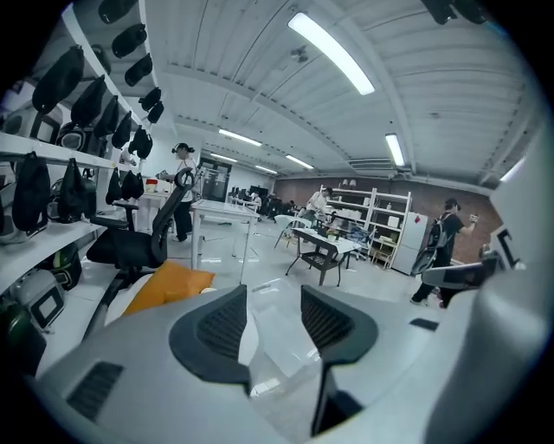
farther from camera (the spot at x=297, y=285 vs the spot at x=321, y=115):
the spot at x=321, y=115
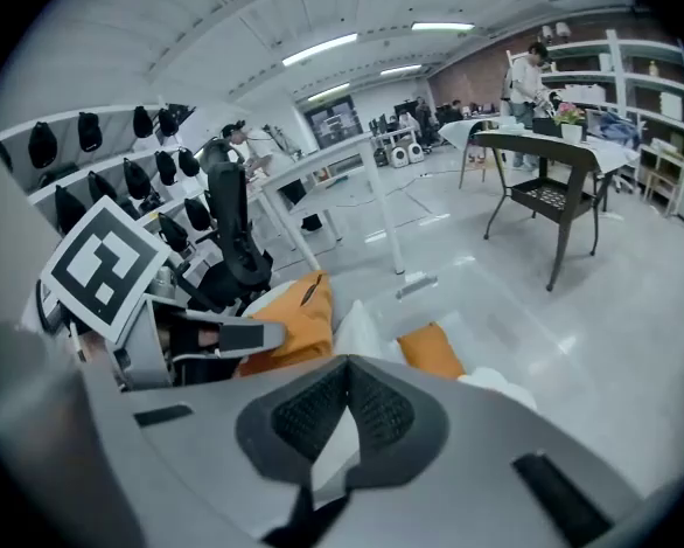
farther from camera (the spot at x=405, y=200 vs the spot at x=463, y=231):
the spot at x=405, y=200
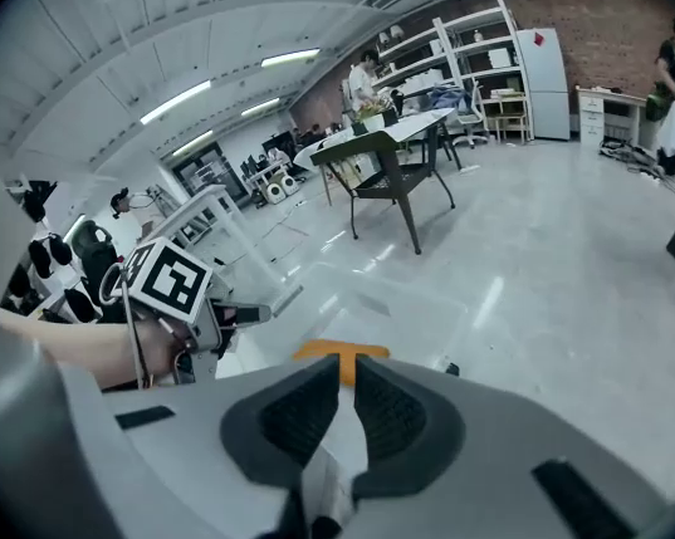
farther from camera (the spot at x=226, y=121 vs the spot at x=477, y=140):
the spot at x=226, y=121
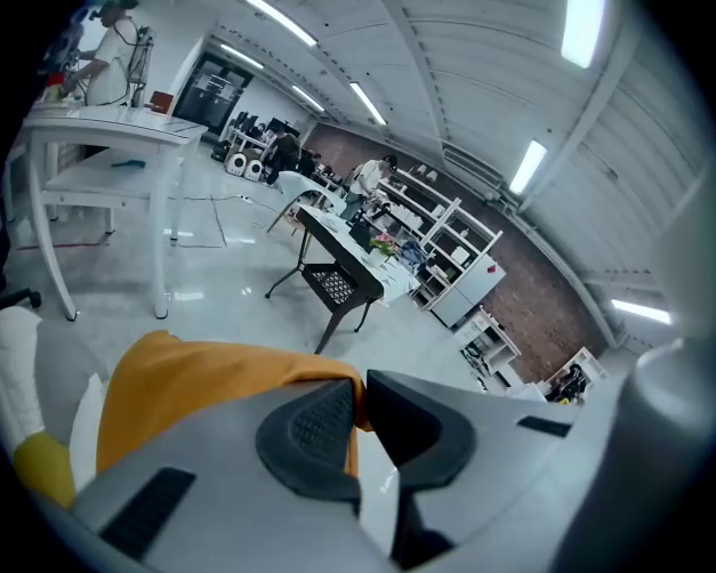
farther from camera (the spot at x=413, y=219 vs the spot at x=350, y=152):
the spot at x=350, y=152
